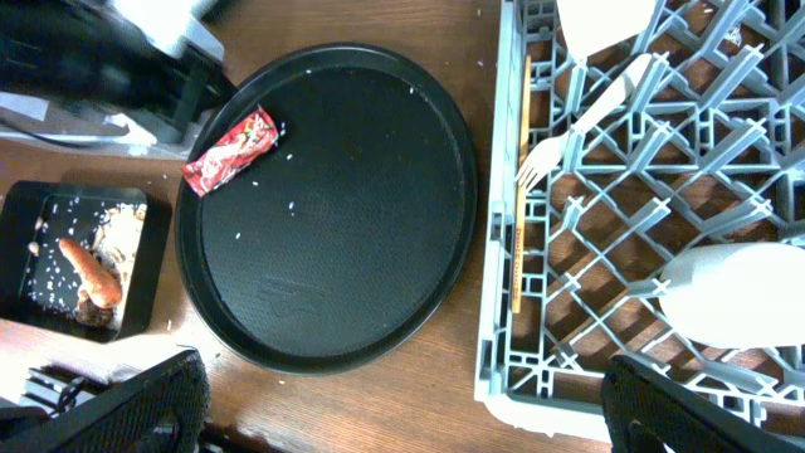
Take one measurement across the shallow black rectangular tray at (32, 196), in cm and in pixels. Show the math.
Actual span ≈ 19.4 cm
Edges: (61, 331), (91, 187)
Span in pixels = sqrt((91 - 61)^2 + (331 - 187)^2) = 147 px
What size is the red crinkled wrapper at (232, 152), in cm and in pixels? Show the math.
Actual span ≈ 12.3 cm
Edges: (191, 185), (272, 121)
Span in pixels = sqrt((272 - 191)^2 + (185 - 121)^2) = 103 px
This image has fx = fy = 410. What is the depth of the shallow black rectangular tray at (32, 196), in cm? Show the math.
Distance from the camera = focal length * actual span / span in pixels = 410 * 19.4 / 147 = 54.1 cm
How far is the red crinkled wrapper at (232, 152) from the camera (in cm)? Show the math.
Distance from the camera = focal length * actual span / span in pixels = 410 * 12.3 / 103 = 49.0 cm
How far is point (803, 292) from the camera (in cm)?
22.0
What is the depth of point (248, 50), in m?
0.534
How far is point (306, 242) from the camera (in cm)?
45.0
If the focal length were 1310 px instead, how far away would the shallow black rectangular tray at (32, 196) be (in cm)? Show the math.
Distance from the camera = focal length * actual span / span in pixels = 1310 * 19.4 / 147 = 172.9 cm
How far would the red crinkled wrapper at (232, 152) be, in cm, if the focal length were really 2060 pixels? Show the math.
Distance from the camera = focal length * actual span / span in pixels = 2060 * 12.3 / 103 = 246.0 cm
